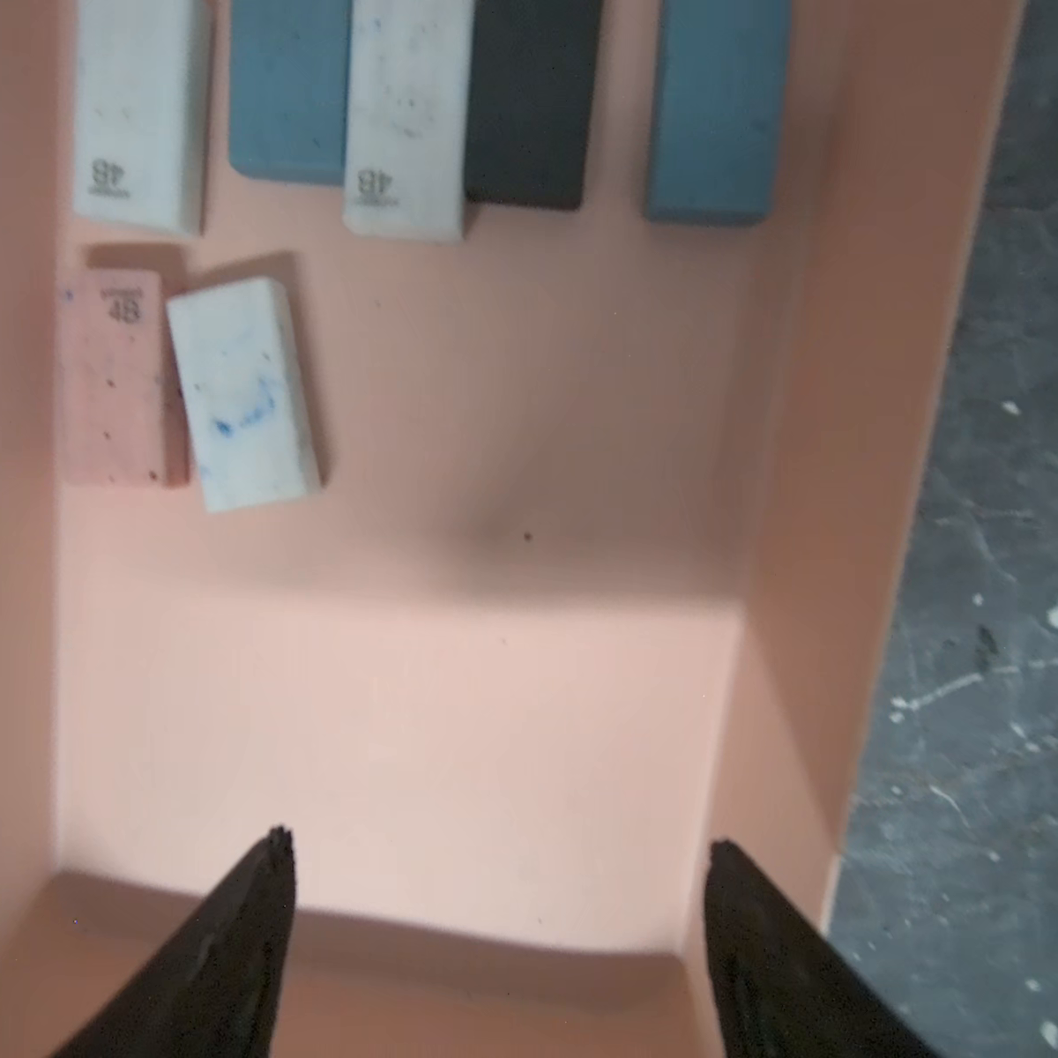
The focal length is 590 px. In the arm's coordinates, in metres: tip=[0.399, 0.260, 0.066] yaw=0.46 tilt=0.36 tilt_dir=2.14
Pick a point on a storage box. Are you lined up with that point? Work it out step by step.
Storage box: pixel (424, 696)
Where the gripper would land: (521, 723)
Error right in the picture ≈ -0.024 m
Error up in the picture ≈ 0.005 m
Picture right, in the arm's axes = (cos(yaw), sin(yaw)) = (cos(0.46), sin(0.46)) = (0.896, 0.444)
Picture up, in the arm's axes = (-sin(yaw), cos(yaw)) = (-0.444, 0.896)
Move = error right · picture right + error up · picture up = -0.024 · (0.896, 0.444) + 0.005 · (-0.444, 0.896) = (-0.024, -0.006) m
New position = tip + move = (0.399, 0.260) + (-0.024, -0.006) = (0.375, 0.254) m
Length of the move = √((-0.024)² + (-0.006)²) = 0.025 m
Lined up (within 0.02 m)? 0.025 ≥ 0.02, so no
